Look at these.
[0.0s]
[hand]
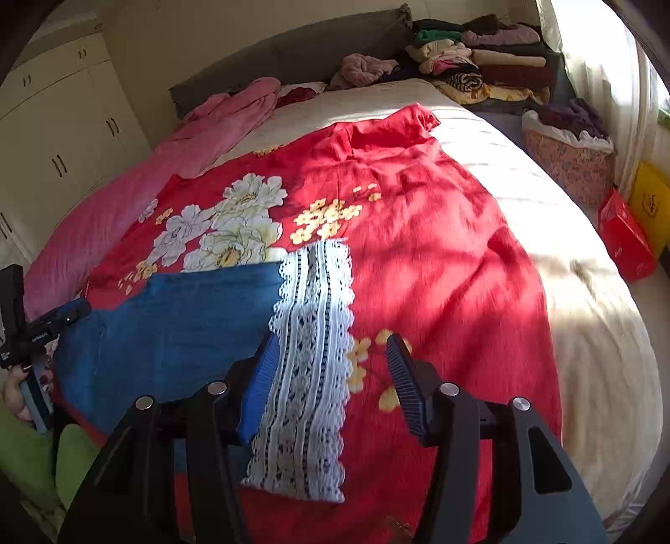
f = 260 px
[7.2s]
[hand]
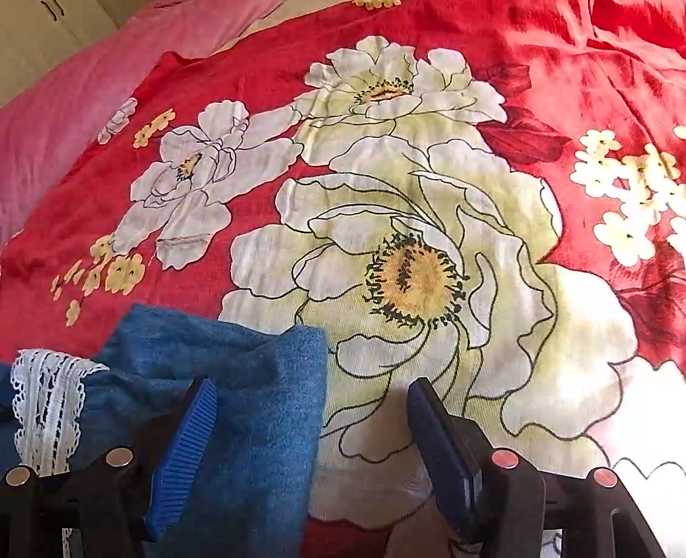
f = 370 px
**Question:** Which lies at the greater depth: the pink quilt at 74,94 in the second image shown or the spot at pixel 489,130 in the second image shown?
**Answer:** pink quilt at 74,94 in the second image shown

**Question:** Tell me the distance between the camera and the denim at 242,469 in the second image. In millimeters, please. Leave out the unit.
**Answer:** 98

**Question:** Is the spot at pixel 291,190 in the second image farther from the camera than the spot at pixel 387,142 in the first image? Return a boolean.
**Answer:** false

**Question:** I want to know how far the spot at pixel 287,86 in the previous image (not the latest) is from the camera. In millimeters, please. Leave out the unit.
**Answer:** 1454

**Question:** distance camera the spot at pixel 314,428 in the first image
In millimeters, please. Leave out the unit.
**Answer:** 134

